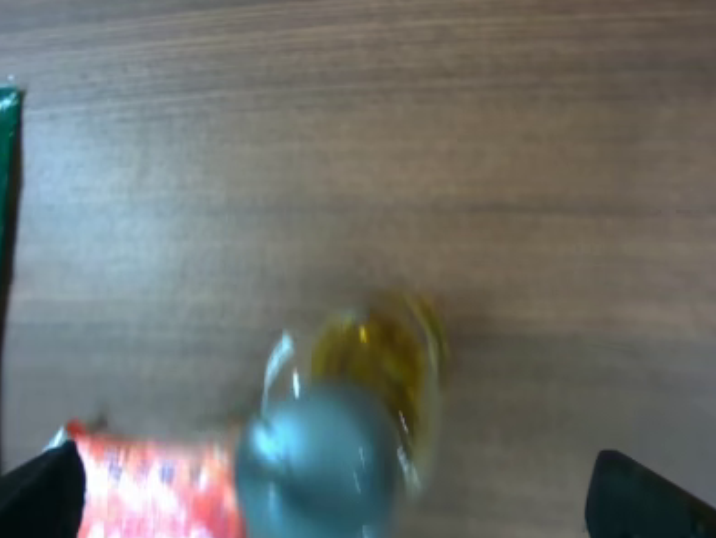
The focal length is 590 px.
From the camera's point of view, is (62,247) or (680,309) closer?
(680,309)

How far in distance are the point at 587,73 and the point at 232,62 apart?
0.163 meters

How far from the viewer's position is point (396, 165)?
0.886 ft

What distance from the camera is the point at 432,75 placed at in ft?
0.880

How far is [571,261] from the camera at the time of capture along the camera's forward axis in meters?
0.257

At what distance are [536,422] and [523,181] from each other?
0.343ft

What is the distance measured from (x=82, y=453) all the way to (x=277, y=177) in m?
0.151

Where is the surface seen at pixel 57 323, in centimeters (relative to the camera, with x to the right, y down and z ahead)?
(-15.4, 2.8, 29.5)

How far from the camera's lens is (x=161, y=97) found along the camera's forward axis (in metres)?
0.289

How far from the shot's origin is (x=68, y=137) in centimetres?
29.7

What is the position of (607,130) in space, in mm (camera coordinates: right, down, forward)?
(107, -59, 256)

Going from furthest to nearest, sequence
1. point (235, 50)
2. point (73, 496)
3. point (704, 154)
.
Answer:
point (235, 50)
point (704, 154)
point (73, 496)

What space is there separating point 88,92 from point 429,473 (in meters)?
0.251

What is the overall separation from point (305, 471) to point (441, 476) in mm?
175

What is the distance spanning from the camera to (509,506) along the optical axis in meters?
0.260

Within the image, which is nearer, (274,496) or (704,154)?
(274,496)

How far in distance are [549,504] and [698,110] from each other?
0.584 ft

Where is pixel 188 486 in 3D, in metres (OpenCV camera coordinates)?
(-0.048, 0.061, 0.166)

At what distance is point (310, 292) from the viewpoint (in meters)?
0.275

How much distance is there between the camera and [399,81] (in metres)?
0.271

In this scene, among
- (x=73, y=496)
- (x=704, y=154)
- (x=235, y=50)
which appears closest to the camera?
(x=73, y=496)

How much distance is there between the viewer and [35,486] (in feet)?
0.258

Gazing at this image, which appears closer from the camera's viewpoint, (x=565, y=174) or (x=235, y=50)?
(x=565, y=174)
